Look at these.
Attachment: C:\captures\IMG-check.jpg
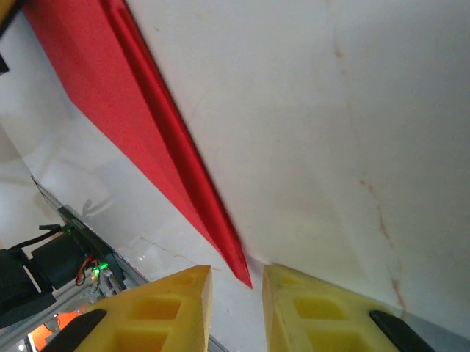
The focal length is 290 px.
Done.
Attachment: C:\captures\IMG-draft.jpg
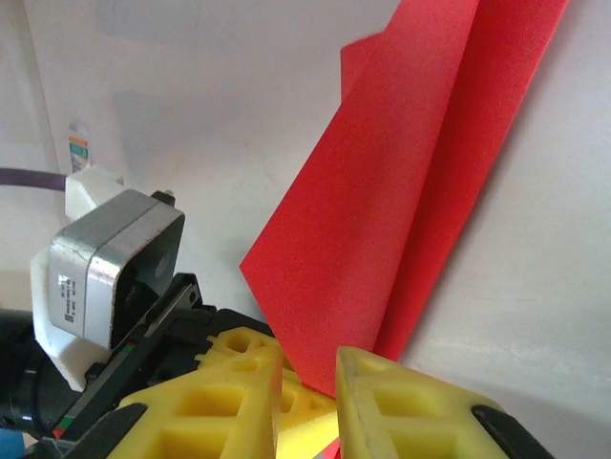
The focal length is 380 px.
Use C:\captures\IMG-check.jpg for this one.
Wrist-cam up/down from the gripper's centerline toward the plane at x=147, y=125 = up
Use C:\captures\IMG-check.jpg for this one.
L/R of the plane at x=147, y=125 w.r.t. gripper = left
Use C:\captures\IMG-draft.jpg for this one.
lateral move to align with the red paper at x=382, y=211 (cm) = right 2.3
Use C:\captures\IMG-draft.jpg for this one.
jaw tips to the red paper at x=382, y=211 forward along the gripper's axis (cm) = 3.8
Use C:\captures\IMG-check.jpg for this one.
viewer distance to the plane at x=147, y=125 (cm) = 10.1
